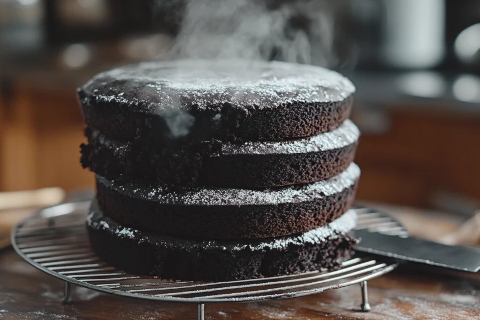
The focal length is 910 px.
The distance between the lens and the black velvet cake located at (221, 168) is 26.0 in.
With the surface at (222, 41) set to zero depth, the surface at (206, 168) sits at -10.0 in.
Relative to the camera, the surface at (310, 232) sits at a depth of 27.5 in.
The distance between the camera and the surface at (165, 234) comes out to 26.8 in.
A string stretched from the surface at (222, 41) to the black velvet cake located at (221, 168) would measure 11.1 in.
